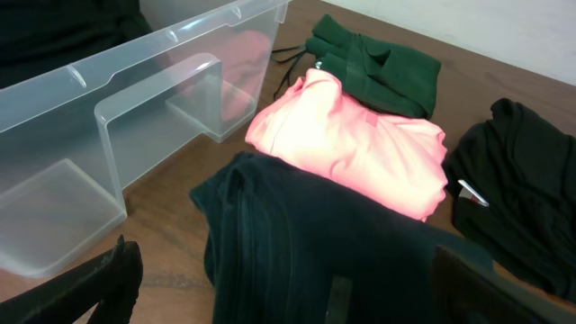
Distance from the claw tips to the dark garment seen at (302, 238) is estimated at 8.6 centimeters.
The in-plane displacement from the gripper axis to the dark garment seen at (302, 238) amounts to 1.0 centimeters right and 4.6 centimeters down.
